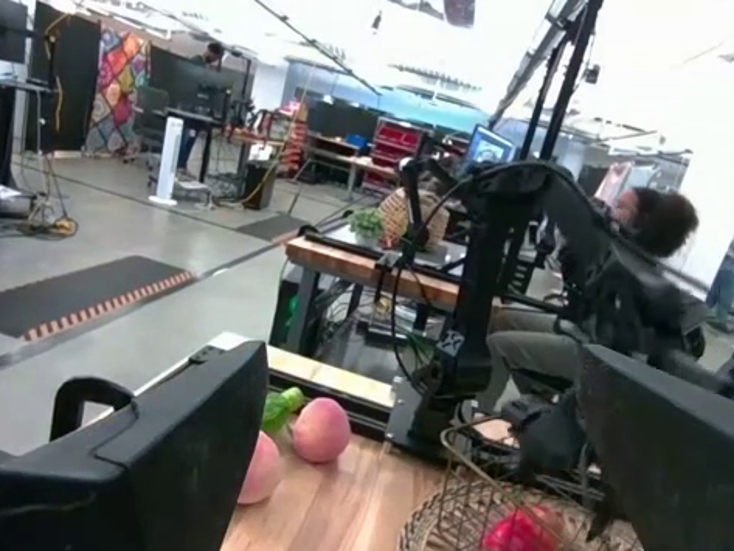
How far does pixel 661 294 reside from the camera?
0.483 meters

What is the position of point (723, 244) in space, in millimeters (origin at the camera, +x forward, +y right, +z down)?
(4535, 3341, -291)

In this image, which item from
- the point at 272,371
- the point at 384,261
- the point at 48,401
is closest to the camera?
the point at 272,371

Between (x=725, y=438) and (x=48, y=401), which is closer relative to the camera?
(x=725, y=438)

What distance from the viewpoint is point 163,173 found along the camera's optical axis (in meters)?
5.420

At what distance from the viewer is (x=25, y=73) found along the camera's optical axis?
3895 millimetres

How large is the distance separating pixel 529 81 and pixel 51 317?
4635 millimetres

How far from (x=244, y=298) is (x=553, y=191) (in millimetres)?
3104

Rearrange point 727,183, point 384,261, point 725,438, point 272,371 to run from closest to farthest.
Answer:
1. point 725,438
2. point 272,371
3. point 384,261
4. point 727,183

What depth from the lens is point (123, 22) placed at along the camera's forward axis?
18.102 ft

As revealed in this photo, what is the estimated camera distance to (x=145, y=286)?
10.802ft

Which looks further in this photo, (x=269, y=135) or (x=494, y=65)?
(x=269, y=135)

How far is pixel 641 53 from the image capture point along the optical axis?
4.685m

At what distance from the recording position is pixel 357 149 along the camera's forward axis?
226.43 inches

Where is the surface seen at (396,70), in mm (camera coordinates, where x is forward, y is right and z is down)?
(5436, 323, -2216)

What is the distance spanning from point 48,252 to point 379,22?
3.885m

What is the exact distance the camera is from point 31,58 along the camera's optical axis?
3894 millimetres

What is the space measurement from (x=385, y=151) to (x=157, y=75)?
2641mm

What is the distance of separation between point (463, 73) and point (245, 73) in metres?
2.371

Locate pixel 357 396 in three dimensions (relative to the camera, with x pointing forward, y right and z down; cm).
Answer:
(81.3, -1.4, 19.6)

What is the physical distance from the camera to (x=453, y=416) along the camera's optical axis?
71.5 centimetres

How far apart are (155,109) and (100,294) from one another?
3.410 meters

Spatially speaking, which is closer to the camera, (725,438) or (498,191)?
(725,438)
